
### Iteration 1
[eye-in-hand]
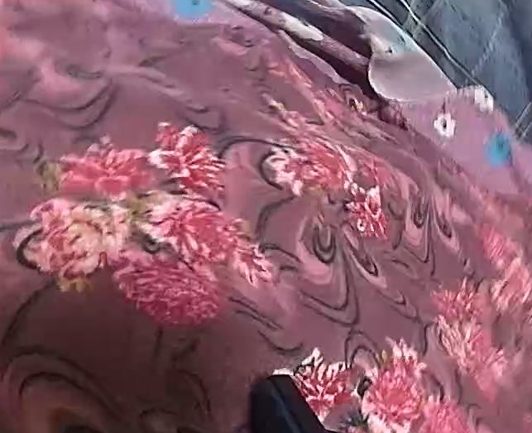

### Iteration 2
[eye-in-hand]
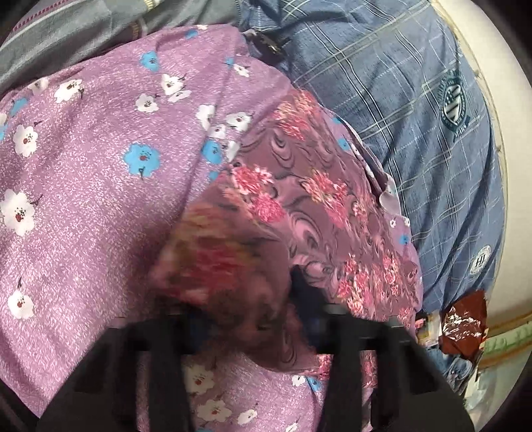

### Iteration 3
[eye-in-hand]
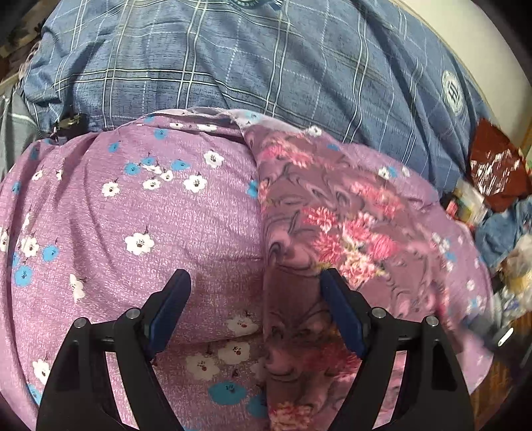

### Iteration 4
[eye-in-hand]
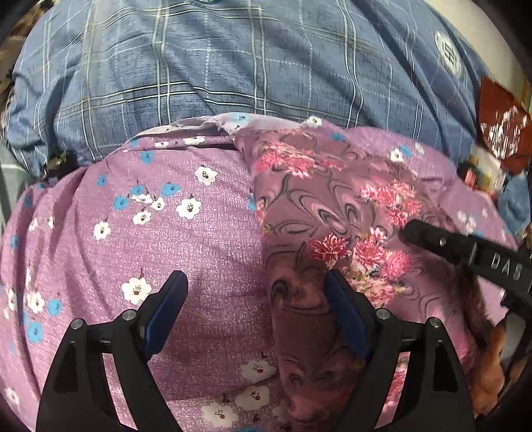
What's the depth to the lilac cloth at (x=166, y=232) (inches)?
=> Somewhere near 6.4 in.
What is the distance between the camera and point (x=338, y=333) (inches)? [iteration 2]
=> Looks like 2.5 in.
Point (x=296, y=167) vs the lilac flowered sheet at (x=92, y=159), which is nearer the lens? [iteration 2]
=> I'd say the lilac flowered sheet at (x=92, y=159).
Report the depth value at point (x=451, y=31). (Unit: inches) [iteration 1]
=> It's roughly 13.9 in from the lens.
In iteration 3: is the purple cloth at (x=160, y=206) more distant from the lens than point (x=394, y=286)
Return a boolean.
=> True
